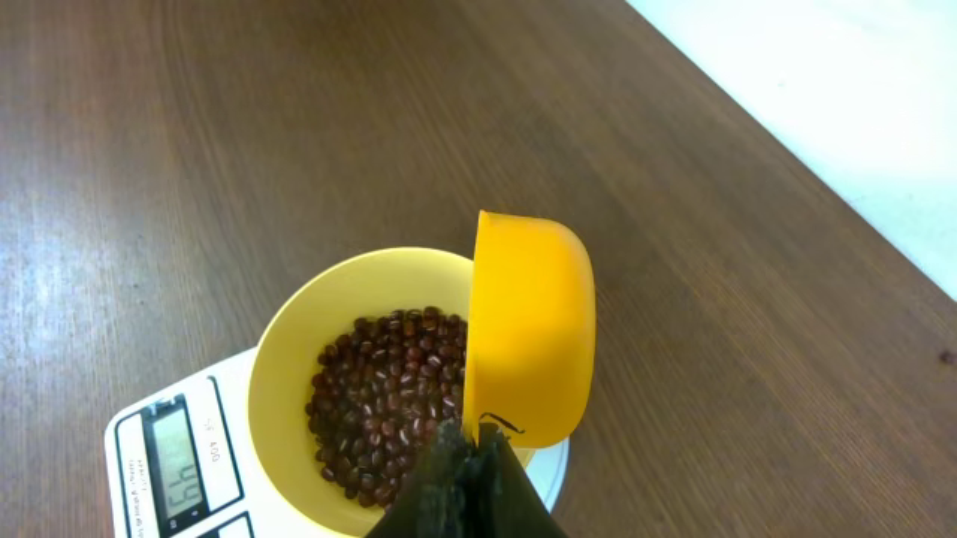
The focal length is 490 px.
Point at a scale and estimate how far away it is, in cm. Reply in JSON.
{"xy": [190, 486], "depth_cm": 23.2}
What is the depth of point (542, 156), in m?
0.368
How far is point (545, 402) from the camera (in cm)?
10.9
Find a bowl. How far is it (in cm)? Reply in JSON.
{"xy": [391, 278], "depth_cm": 23.2}
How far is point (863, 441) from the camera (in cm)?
26.2
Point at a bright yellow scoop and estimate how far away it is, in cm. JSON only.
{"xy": [530, 365], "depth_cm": 10.7}
